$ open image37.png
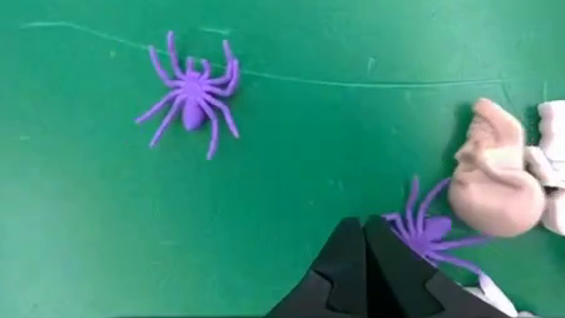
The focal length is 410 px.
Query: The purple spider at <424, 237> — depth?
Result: 10.9 centimetres
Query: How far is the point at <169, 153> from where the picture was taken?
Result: 12.3 centimetres
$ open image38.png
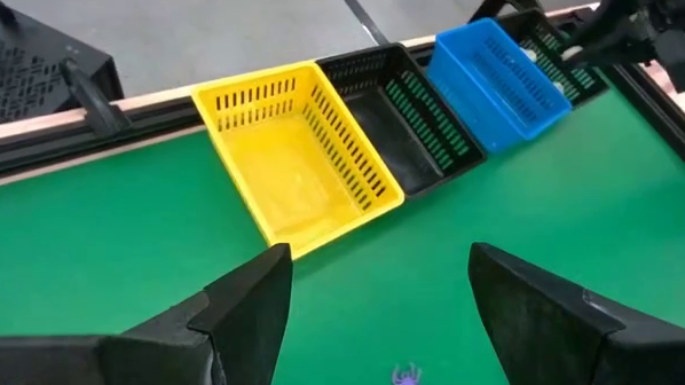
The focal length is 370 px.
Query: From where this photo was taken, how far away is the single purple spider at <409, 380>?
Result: 28.3 centimetres
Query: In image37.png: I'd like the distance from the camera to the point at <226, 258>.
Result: 12.1 centimetres
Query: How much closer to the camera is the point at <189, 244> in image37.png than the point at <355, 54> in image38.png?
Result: 23.5 centimetres
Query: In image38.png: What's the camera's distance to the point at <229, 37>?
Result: 142.7 centimetres
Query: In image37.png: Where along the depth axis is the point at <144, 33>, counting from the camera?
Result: 12.3 centimetres
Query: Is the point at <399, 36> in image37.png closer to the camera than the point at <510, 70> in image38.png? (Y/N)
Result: Y
